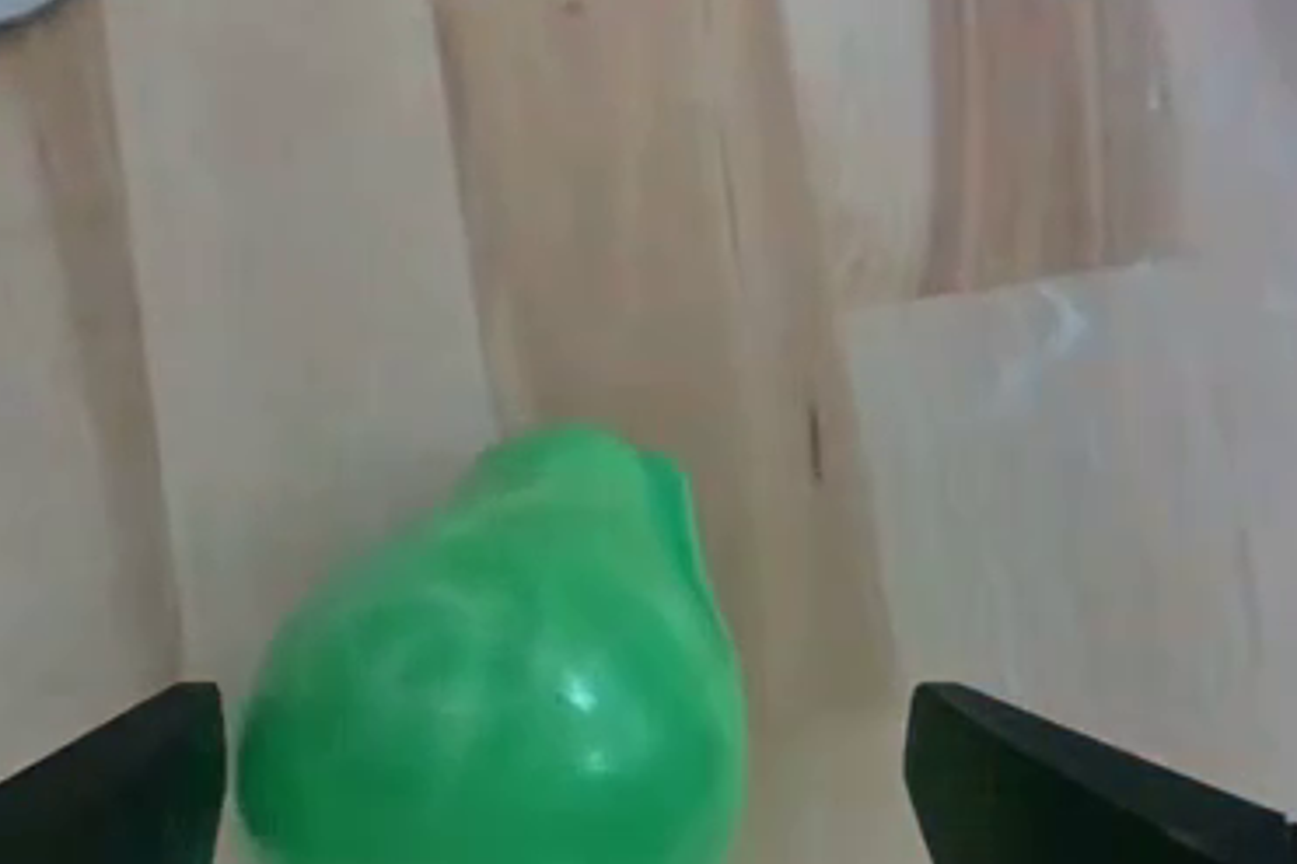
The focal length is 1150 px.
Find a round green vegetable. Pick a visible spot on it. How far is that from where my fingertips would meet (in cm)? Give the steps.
Where the fingertips would meet: pixel (602, 734), depth ≈ 10.9 cm
Round green vegetable: pixel (491, 739), depth ≈ 9.3 cm
Ahead = object depth - fingertip depth = 9.3 - 10.9 = -1.6 cm
Right of the fingertips ≈ -1.1 cm
Down from the fingertips ≈ -0.2 cm
Straight-line distance = √(ahead² + right² + down²) = √((-1.6)² + (-1.1)² + (-0.2)²) = 2.0 cm
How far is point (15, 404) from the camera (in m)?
0.15
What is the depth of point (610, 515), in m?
0.11
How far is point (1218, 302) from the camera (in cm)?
13.1
